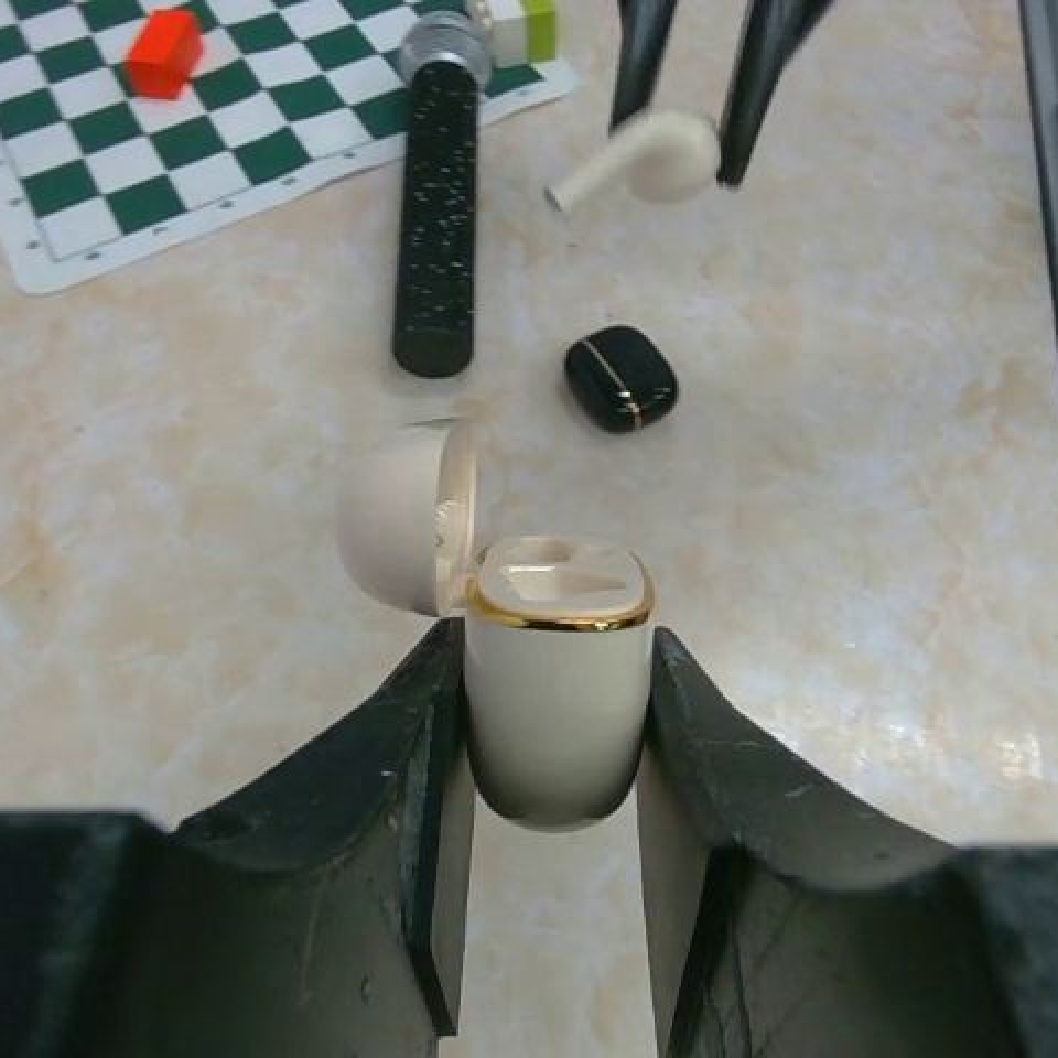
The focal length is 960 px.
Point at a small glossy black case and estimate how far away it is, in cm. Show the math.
Position in the image: (618, 373)
Edge pixels: (598, 333), (644, 424)
Span in pixels = √((644 - 598)² + (424 - 333)²) = 102 px
Real span ≈ 4.9 cm
Distance = focal length × real span / span in pixels = 960 × 4.9 / 102 = 46.1 cm
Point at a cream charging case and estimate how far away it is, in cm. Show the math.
Position in the image: (554, 594)
Edge pixels: (409, 426), (627, 788)
Span in pixels = √((627 - 409)² + (788 - 426)²) = 423 px
Real span ≈ 5.2 cm
Distance = focal length × real span / span in pixels = 960 × 5.2 / 423 = 11.8 cm
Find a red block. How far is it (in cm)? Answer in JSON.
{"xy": [164, 54], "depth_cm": 55.1}
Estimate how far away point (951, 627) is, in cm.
39.5
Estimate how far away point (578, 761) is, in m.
0.106
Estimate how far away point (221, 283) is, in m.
0.492
